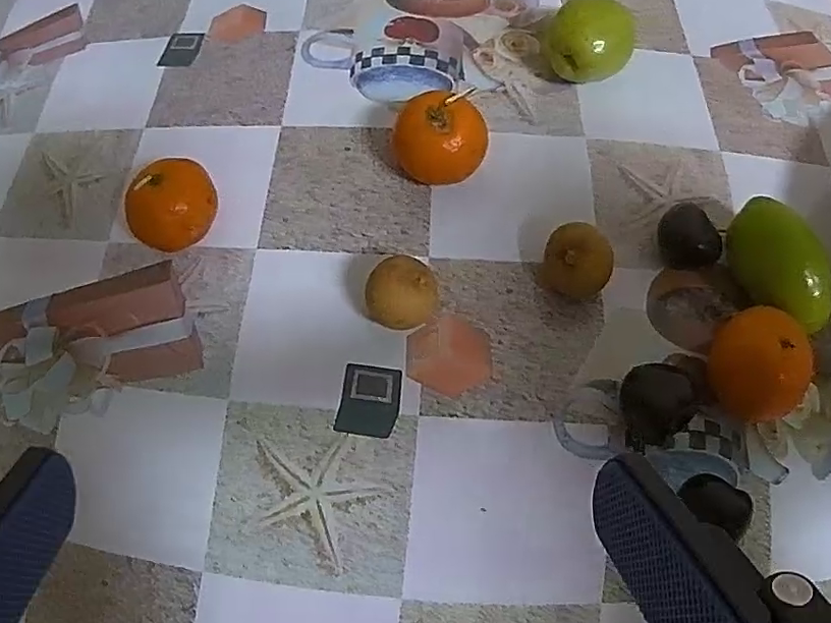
From the camera's view, which side of the small brownish-yellow round fruit at [399, 294] should you push, left or right, to slide it toward the green apple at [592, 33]?
Left
An arrow drawn on the photo from the small brownish-yellow round fruit at [399, 294] to the green apple points which way horizontally, right or left?
Right
